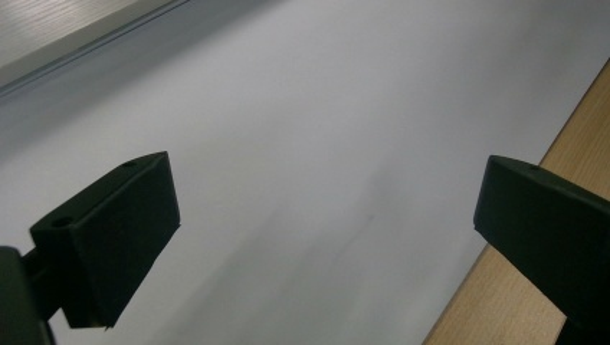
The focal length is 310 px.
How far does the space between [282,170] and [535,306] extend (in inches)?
4.93

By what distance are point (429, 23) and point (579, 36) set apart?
0.338ft

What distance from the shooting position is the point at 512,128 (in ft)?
0.560

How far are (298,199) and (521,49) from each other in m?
0.185

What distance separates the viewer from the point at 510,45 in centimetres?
20.8

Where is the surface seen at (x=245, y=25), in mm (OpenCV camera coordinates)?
(-39, -99, 209)

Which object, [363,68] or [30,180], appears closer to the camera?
[30,180]

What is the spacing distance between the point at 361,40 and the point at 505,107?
96 mm

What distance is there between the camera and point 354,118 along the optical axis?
0.171 metres

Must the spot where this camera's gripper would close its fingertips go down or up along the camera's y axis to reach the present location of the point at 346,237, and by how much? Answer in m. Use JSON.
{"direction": "down", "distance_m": 0.022}

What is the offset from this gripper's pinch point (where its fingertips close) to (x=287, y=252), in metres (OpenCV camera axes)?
(-0.018, 0.027, 0.018)

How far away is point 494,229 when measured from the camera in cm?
8.4

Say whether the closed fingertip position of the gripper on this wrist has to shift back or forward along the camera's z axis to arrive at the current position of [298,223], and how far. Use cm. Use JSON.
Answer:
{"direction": "forward", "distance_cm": 2.5}

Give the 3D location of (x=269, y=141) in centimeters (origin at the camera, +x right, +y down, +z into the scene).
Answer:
(-1.7, -1.6, 16.1)

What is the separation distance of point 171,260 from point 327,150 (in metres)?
0.087

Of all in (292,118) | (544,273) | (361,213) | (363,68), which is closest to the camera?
(544,273)

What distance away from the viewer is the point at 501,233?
0.082 meters

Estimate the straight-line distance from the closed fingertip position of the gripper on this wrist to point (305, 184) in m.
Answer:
0.037

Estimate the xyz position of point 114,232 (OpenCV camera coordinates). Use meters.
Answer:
(-0.040, 0.013, 0.065)

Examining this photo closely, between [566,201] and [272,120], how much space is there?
131 millimetres

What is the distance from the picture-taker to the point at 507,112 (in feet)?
0.580

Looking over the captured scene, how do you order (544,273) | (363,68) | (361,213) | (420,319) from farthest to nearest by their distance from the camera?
(363,68), (361,213), (420,319), (544,273)

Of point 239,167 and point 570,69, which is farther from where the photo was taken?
point 570,69

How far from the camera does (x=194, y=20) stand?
210mm

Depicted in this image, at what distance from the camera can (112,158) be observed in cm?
15.2

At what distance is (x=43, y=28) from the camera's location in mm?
180
